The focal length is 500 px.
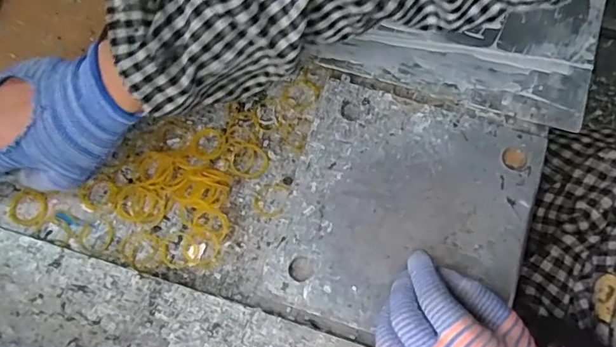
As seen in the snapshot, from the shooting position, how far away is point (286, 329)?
379 millimetres

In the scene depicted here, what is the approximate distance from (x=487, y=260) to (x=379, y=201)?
0.096 meters

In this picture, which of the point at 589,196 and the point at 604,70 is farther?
the point at 604,70

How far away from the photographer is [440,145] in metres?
0.419

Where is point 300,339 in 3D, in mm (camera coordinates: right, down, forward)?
(-6, 125, 377)

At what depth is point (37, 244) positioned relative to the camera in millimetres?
396

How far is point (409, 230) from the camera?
401 millimetres

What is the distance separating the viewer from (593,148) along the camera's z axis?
0.516 meters

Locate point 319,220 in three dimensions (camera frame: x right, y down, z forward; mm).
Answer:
(10, 38, 405)

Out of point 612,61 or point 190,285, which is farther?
point 612,61

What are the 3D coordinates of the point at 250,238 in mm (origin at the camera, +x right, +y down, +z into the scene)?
(-47, 53, 409)

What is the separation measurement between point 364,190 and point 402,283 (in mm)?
84

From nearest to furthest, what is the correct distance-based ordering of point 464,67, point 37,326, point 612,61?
point 37,326, point 464,67, point 612,61

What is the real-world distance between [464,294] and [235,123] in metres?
0.230

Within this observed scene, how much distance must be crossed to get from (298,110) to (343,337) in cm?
19.2

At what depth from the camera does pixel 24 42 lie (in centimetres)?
44.0

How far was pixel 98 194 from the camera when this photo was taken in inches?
16.46

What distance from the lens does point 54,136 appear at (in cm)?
33.9

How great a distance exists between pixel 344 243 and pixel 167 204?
0.491ft

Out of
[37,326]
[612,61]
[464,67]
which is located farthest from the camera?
[612,61]

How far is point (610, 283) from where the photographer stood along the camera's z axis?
1.416 ft

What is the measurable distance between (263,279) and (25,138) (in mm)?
197

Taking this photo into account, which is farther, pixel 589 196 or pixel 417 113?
pixel 589 196
